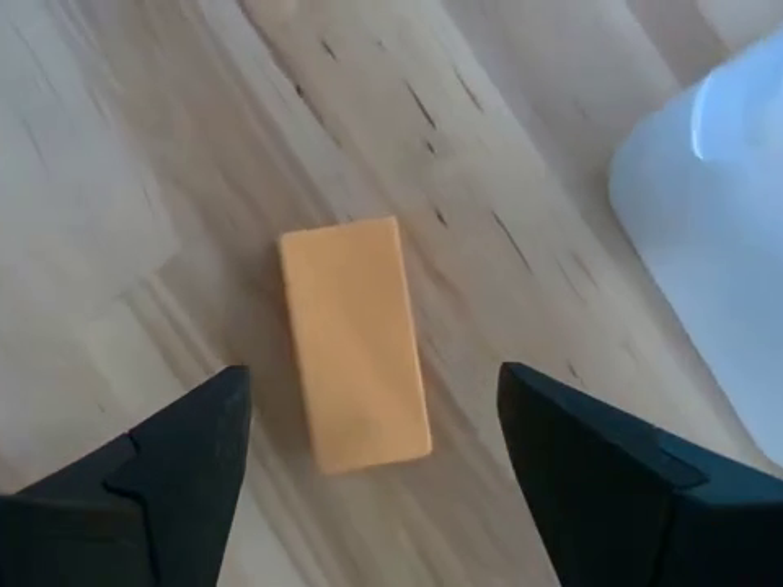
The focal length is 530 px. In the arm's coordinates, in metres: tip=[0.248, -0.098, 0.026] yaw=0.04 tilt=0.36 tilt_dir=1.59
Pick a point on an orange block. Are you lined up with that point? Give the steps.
Orange block: at (343, 260)
Where the gripper would land: (370, 368)
Gap right in the image ≈ -0.007 m
Gap up in the image ≈ 0.027 m
Image right, in the arm's axes = (cos(yaw), sin(yaw)) = (cos(0.04), sin(0.04)) = (0.999, 0.040)
Image up, in the arm's axes = (-sin(yaw), cos(yaw)) = (-0.040, 0.999)
Move = gap right × image right + gap up × image up = -0.007 × (0.999, 0.040) + 0.027 × (-0.040, 0.999) = (-0.008, 0.027) m
Target = tip + move = (0.248, -0.098) + (-0.008, 0.027) = (0.240, -0.071) m
Distance to move = √((-0.008)² + 0.027²) = 0.028 m
Lined up (within 0.02 m)? 0.028 ≥ 0.02, so no
